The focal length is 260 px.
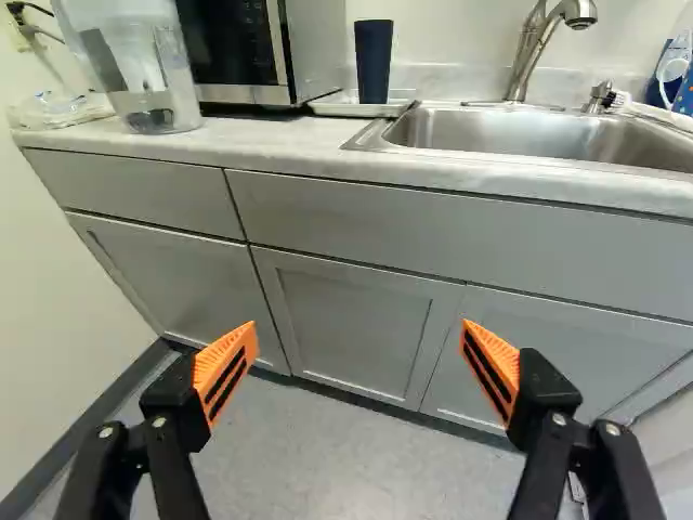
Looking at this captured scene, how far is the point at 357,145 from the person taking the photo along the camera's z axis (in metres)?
0.42

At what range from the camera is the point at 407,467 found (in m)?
0.81

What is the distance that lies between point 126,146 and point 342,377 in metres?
0.80

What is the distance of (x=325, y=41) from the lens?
0.63 meters

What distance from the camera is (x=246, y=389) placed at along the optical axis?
993mm

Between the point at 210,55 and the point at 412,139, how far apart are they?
507 mm

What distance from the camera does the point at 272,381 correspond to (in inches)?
39.99

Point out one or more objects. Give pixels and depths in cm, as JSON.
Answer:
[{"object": "dark blue cup", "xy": [374, 61], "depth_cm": 58.5}, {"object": "pitcher", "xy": [164, 96], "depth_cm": 46.9}, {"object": "white tray", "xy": [327, 108], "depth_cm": 59.3}]

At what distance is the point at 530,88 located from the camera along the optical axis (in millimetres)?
717

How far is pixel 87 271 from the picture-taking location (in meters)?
0.80

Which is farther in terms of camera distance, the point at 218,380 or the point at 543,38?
the point at 543,38

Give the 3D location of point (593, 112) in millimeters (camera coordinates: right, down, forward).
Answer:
(601, -397, 634)

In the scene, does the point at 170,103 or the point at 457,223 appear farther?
the point at 170,103

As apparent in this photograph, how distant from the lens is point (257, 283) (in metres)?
0.63

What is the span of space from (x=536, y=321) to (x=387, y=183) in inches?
14.49

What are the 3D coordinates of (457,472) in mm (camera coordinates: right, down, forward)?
(315, 631, 791)

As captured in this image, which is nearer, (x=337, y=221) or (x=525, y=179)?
(x=525, y=179)

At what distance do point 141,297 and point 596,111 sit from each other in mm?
1462
